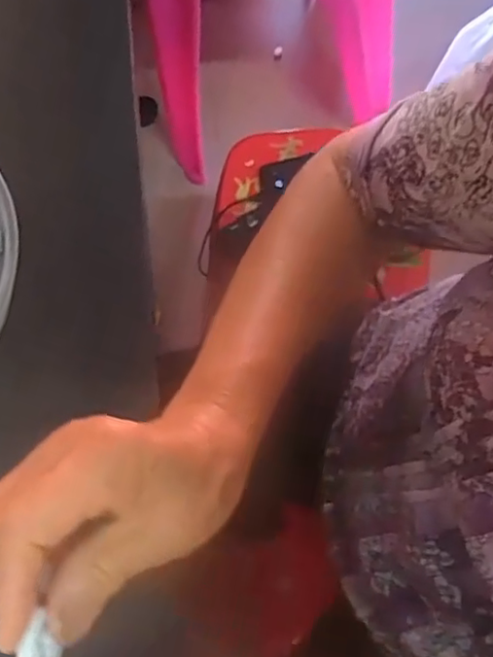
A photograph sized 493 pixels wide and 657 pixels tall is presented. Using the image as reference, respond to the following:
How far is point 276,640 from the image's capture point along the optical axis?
2.656 ft

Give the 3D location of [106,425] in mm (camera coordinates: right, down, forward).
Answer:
(-51, 35, 216)

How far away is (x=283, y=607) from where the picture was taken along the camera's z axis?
827mm

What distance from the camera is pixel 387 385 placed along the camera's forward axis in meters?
0.412

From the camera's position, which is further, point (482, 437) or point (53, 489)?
point (482, 437)

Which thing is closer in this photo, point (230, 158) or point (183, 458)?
point (183, 458)

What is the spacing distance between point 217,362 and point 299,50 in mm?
1435

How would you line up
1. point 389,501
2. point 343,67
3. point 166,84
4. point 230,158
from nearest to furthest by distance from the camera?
point 389,501
point 230,158
point 166,84
point 343,67

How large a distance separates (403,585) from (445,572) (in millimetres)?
42

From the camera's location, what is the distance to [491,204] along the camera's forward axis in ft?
0.902

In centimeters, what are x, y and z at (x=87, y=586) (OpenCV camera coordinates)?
(-5.9, 9.5, 21.8)

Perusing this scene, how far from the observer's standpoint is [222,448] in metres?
0.254

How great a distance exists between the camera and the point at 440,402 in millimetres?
312

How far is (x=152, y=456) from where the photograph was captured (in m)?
0.223

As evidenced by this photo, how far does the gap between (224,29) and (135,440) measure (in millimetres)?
1481

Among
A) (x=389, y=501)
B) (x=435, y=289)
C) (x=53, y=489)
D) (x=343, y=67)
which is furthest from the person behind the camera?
(x=343, y=67)

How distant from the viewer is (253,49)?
1.549 metres

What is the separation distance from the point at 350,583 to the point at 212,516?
9.19 inches

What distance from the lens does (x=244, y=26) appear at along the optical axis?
1502 millimetres

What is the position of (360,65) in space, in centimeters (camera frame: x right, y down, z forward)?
(24.2, -56.4, 136.4)

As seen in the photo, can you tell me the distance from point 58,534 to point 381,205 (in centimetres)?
22.6

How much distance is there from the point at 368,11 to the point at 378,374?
1043mm

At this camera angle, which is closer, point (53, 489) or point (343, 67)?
point (53, 489)
